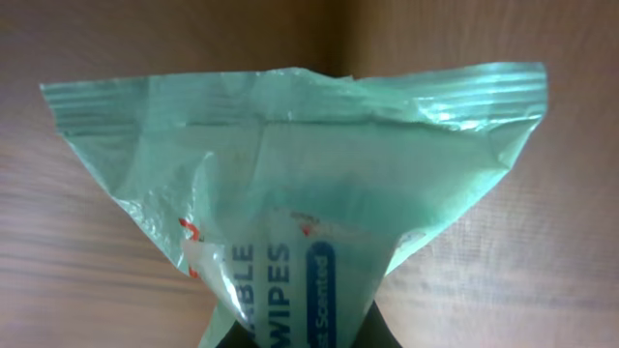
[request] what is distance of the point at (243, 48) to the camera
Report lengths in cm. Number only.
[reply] 9.0
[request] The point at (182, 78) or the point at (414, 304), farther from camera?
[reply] point at (414, 304)
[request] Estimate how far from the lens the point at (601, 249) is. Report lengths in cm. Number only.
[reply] 12.0
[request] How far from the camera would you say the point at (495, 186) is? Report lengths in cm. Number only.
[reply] 10.9
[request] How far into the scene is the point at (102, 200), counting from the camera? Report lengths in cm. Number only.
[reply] 12.0
